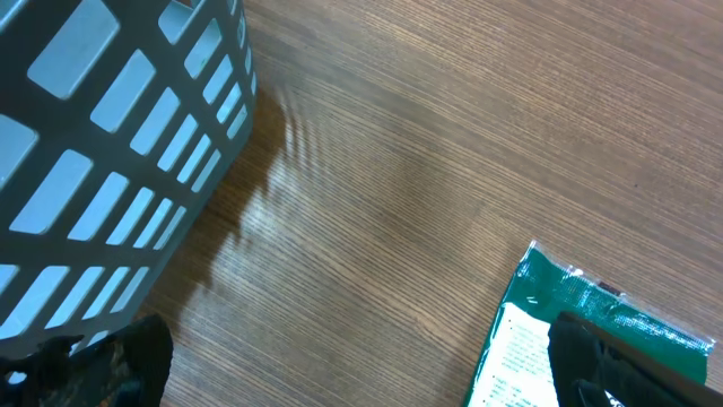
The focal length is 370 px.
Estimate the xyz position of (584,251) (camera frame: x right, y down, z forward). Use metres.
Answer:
(0.157, 0.034, 0.258)

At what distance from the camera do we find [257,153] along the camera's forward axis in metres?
0.270

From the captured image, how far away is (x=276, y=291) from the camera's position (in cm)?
24.7

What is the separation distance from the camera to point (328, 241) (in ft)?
0.839

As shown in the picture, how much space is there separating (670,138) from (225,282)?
1.147 ft

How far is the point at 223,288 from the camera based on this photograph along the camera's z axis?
24.6 centimetres

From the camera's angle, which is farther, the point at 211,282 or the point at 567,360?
the point at 211,282

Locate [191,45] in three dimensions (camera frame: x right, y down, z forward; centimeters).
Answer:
(-7.7, -7.1, 16.3)

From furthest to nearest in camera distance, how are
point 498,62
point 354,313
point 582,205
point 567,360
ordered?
point 498,62
point 582,205
point 354,313
point 567,360

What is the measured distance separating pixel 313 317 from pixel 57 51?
288 millimetres

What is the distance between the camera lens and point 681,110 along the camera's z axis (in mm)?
288

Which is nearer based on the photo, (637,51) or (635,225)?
(635,225)

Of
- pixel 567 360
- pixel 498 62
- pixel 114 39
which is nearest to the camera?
pixel 567 360

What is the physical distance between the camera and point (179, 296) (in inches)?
9.60

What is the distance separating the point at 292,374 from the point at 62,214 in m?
0.159

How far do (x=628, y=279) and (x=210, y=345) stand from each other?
0.288 metres

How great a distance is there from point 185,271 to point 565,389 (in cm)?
23.4

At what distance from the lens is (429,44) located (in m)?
0.297

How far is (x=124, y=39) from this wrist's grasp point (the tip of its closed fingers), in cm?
12.5

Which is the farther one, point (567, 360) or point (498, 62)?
point (498, 62)

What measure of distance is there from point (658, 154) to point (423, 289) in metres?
0.211

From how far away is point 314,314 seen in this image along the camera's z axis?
0.798ft

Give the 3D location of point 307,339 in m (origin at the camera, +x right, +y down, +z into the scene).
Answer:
(-0.036, 0.089, 0.239)

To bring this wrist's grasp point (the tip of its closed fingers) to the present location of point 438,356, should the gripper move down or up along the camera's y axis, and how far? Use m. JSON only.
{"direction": "down", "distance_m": 0.066}

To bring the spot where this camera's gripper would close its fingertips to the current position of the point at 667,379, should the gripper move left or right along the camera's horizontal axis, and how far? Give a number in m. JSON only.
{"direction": "right", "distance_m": 0.055}

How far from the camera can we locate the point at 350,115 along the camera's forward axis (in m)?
0.280

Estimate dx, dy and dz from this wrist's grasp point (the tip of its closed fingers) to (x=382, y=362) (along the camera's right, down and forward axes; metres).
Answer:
(0.014, 0.069, 0.142)
